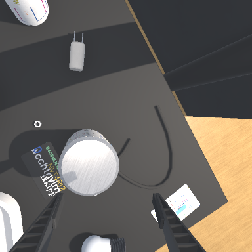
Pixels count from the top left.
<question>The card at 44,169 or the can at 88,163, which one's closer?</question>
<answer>can</answer>
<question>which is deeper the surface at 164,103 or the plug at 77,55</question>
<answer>surface at 164,103</answer>
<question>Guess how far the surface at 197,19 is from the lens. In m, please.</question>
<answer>0.692</answer>
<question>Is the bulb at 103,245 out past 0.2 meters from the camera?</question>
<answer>yes</answer>
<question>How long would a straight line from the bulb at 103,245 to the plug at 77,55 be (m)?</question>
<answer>0.311</answer>
